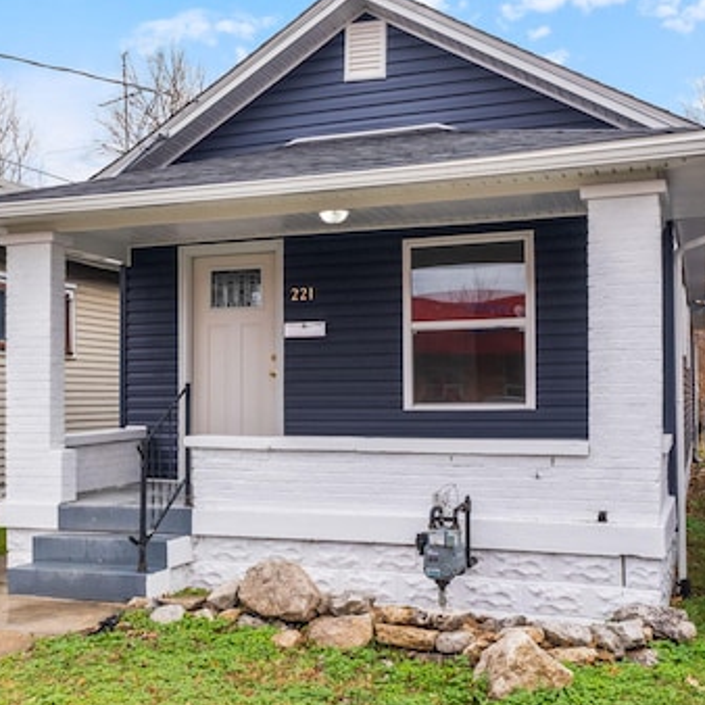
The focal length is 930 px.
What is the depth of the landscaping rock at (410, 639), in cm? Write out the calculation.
Edge pixels: (374, 634), (436, 641)
Actual size ≈ 33.9 cm
Size in the image = √((436 - 374)² + (641 - 634)²) = 62 px
Distance = focal length × actual size / size in the image = 930 × 33.9 / 62 = 508.5 cm
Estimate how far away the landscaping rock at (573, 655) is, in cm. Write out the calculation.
Edge pixels: (549, 654), (599, 654)
Actual size ≈ 26.0 cm
Size in the image = 599 - 549 = 50 px
Distance = focal length × actual size / size in the image = 930 × 26.0 / 50 = 483.6 cm
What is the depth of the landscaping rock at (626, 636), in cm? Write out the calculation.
Edge pixels: (609, 628), (650, 628)
Actual size ≈ 22.3 cm
Size in the image = 650 - 609 = 41 px
Distance = focal length × actual size / size in the image = 930 × 22.3 / 41 = 505.8 cm
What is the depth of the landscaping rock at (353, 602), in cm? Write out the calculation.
Edge pixels: (329, 606), (372, 603)
Actual size ≈ 26.2 cm
Size in the image = √((372 - 329)² + (606 - 603)²) = 43 px
Distance = focal length × actual size / size in the image = 930 × 26.2 / 43 = 566.7 cm
